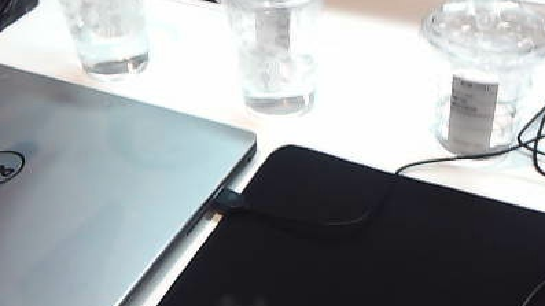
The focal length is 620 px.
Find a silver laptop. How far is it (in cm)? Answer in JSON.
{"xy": [41, 191], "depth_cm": 44.8}
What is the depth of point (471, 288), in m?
0.384
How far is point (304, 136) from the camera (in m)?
0.525
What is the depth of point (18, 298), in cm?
37.3
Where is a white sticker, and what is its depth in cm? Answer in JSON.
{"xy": [471, 104], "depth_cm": 45.2}
